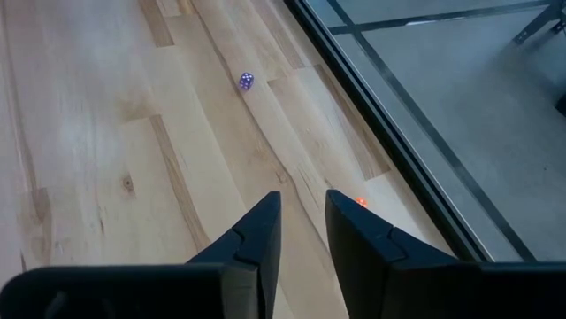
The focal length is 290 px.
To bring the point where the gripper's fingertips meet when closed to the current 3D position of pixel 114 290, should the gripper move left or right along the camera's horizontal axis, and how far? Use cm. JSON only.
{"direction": "left", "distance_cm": 3.0}

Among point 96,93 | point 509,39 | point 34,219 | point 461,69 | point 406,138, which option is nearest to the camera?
point 34,219

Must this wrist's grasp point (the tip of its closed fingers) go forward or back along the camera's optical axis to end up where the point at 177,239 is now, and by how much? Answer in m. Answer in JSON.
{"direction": "forward", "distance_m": 0.140}

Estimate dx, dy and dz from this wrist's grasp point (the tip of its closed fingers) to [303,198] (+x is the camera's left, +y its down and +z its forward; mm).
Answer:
(-13, 22, 185)

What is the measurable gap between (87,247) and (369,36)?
2.12 metres

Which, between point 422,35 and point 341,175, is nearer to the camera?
point 341,175

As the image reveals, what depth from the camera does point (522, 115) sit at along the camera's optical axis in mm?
1928

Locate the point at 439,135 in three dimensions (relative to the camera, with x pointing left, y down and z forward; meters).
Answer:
(-0.925, -0.138, 1.673)

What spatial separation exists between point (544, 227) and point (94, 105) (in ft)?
6.71

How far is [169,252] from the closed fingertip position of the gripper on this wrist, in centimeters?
18.1

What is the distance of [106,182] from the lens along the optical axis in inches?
10.17

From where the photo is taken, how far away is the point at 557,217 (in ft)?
5.12

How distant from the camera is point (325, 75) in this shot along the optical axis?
0.39 metres

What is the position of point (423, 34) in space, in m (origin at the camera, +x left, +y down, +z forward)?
(-1.070, -0.936, 2.146)

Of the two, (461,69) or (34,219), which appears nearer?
(34,219)

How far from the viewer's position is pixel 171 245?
24.6cm

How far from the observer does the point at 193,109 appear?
12.44 inches

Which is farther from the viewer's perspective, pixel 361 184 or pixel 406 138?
pixel 406 138

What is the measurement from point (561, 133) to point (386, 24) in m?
1.39

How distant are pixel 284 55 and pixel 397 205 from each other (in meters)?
0.24

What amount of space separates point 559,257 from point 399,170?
68.62 inches

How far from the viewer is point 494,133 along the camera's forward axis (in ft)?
5.84

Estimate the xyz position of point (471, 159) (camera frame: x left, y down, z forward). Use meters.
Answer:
(-1.093, 0.007, 1.632)

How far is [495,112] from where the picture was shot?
188.4cm

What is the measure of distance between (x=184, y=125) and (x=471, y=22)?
2.91m

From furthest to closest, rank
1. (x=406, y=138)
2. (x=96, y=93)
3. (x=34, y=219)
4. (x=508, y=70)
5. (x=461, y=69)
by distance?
(x=508, y=70) → (x=461, y=69) → (x=406, y=138) → (x=96, y=93) → (x=34, y=219)

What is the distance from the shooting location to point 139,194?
0.26 meters
